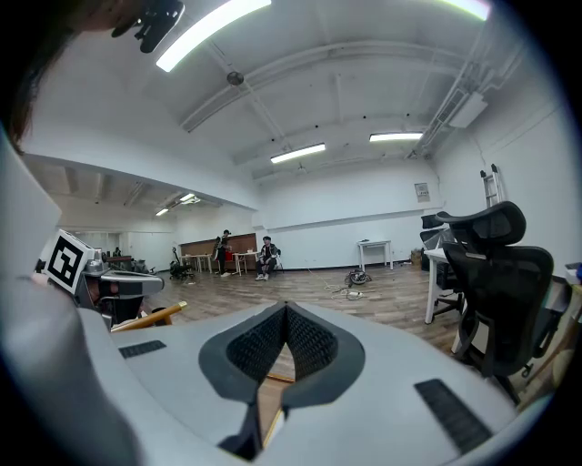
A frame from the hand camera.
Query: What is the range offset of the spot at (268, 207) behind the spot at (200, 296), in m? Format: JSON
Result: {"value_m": 2.03}
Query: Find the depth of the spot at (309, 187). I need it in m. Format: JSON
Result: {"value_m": 4.10}
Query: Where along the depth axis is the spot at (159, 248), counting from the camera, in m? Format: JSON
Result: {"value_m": 5.10}
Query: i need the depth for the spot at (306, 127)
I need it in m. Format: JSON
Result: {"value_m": 2.61}
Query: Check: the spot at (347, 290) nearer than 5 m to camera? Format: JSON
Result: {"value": true}
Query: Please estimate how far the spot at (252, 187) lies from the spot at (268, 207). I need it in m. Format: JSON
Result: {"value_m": 0.86}
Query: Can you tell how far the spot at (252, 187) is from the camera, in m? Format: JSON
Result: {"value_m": 4.14}
